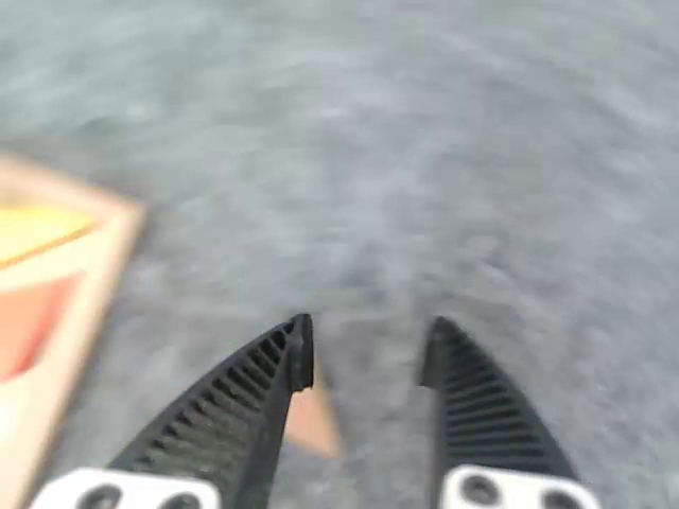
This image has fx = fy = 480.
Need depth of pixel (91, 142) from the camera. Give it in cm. 16.5 centimeters.
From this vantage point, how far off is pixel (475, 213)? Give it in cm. 18.5 centimeters.
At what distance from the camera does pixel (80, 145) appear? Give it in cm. 16.4 centimeters.
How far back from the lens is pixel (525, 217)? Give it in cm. 18.9 centimeters.
